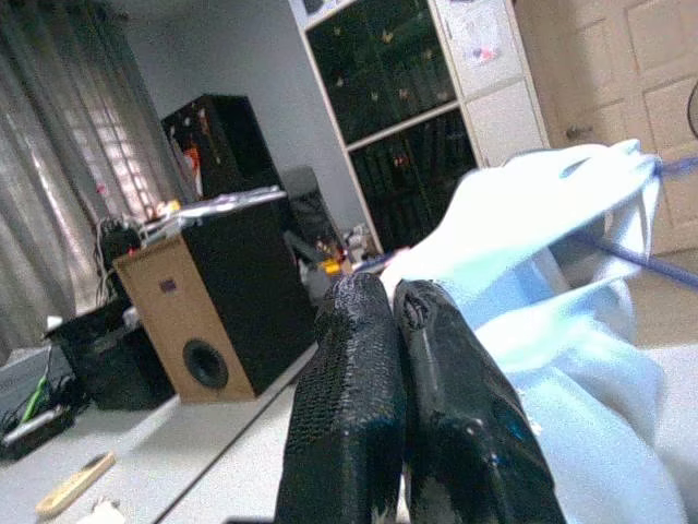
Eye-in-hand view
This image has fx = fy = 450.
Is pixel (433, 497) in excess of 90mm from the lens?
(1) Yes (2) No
(2) No
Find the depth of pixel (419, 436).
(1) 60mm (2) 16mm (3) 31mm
(1) 60mm
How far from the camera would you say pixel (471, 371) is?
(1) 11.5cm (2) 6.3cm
(2) 6.3cm
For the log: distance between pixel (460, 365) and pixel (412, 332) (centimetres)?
1.0cm
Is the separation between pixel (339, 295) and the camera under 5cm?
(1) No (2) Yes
(1) No
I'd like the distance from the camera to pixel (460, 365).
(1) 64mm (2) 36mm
(1) 64mm
